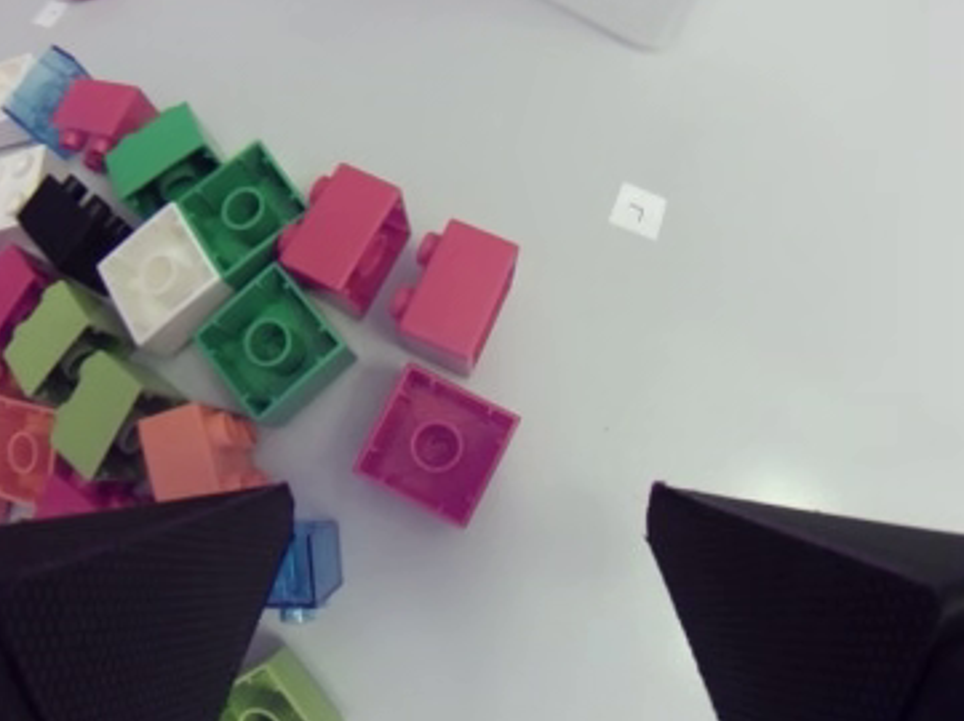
**I'm curious how wide the magenta brick is. (Unit: cm)**
Approximately 3.1 centimeters.

